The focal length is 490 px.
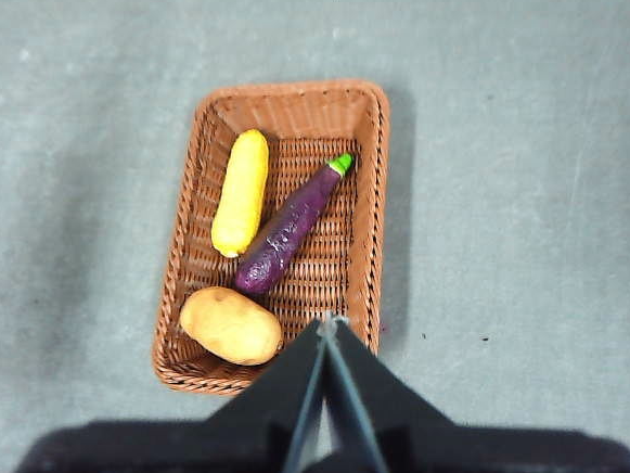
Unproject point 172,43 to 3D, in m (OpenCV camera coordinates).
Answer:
(-0.174, -0.236, 0.608)

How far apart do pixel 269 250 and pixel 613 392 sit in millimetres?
311

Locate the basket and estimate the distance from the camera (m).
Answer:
[369, 193], 0.431 m

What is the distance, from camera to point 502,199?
46.4cm

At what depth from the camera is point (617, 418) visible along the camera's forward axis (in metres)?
0.391

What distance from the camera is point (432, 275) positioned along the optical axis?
45.7 centimetres

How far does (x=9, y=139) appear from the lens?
614 mm

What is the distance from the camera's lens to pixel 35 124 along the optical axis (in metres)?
0.614

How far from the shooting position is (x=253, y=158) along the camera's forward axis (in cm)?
47.3

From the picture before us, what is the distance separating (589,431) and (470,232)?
7.54 inches

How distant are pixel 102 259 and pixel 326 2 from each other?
15.33 inches

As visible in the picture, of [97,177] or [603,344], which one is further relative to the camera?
[97,177]

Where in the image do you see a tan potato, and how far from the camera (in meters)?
(231,323), 0.408 meters

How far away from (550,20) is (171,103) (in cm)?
42.8

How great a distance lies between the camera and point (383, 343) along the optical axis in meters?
0.447

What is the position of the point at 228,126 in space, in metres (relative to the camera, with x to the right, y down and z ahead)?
(-0.089, -0.114, 0.509)

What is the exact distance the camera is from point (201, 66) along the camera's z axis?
0.588m

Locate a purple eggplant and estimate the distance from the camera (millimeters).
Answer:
(288, 229), 440 millimeters

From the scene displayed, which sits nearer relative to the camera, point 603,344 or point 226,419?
point 226,419

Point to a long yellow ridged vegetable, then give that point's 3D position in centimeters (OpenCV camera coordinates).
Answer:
[242,191], at (-6.8, -4.2, 46.1)

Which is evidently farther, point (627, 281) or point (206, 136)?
point (206, 136)
